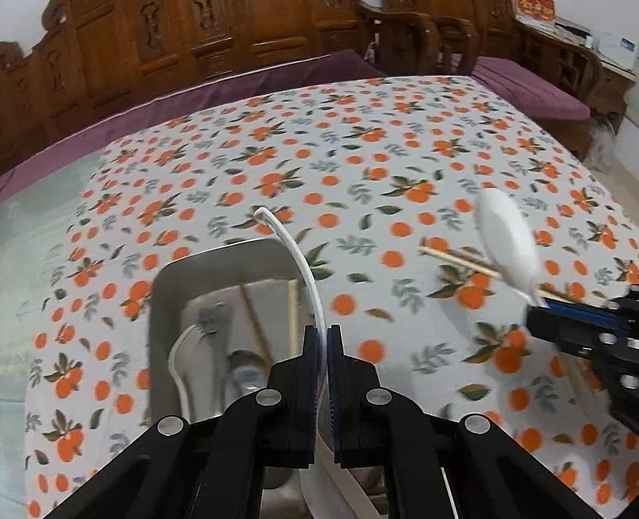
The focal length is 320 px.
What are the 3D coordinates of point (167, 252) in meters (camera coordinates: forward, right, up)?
(0.326, -0.171, 0.007)

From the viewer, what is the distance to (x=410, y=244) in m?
0.306

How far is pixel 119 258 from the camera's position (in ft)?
1.076

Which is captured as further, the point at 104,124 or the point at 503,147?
the point at 104,124

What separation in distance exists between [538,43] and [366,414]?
5.334 feet

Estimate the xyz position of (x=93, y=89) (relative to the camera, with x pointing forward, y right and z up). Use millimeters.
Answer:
(904, -933, 694)

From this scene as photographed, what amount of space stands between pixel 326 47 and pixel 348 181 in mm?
987

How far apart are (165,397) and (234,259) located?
12.7 centimetres

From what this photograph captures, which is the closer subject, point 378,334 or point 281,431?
point 281,431

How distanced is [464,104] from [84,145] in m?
1.176

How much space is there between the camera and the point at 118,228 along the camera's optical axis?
0.363 metres

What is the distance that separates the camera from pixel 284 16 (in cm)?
93.3

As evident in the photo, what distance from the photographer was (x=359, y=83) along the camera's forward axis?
57.9cm

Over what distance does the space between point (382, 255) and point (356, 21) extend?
3.811 ft

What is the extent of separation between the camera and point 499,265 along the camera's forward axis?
14.7 centimetres

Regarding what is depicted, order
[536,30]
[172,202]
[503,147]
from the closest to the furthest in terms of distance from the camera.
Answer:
1. [172,202]
2. [503,147]
3. [536,30]

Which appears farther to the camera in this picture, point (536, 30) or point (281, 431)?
point (536, 30)

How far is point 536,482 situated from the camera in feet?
0.141

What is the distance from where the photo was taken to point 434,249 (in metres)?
0.298

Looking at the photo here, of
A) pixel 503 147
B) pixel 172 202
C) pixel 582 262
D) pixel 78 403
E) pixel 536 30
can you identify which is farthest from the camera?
pixel 536 30

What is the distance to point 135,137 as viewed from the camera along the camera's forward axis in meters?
0.533

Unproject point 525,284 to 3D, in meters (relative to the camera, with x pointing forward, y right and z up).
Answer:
(0.138, 0.107, -0.013)

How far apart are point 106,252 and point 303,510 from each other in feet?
1.181
